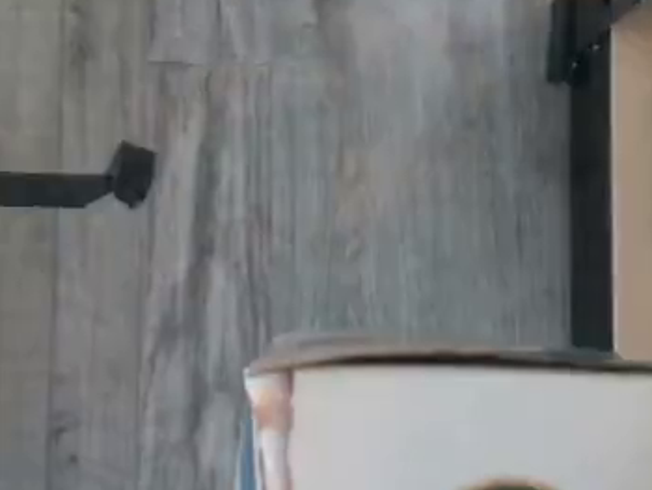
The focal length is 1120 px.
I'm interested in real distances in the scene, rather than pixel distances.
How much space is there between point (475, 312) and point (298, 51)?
0.566 feet

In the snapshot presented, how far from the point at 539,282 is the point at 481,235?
0.040 metres

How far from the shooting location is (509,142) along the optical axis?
2.047 feet

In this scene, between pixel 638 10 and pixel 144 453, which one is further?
pixel 144 453

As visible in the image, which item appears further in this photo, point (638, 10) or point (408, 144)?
point (408, 144)

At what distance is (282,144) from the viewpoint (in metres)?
0.614

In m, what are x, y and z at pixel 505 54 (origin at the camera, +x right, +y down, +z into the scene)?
(0.100, -0.106, 0.629)

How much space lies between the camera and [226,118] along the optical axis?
613mm

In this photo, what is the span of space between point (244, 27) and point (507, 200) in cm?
17.4

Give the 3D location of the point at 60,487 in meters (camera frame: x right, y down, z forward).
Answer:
(-0.139, 0.127, 0.589)

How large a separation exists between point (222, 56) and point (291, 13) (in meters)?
0.046

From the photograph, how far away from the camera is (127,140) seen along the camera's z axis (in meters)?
0.609

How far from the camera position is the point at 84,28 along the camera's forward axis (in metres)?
0.613

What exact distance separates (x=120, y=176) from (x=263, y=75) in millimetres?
97

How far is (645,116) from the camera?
0.548 metres

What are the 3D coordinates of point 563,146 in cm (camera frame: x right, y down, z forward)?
(13.0, -5.5, 62.7)

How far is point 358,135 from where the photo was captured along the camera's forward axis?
61.8 cm

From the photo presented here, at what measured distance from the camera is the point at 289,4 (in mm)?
622

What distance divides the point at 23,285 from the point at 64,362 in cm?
4.7

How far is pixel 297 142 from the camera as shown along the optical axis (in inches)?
24.20

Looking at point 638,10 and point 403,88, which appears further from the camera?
point 403,88
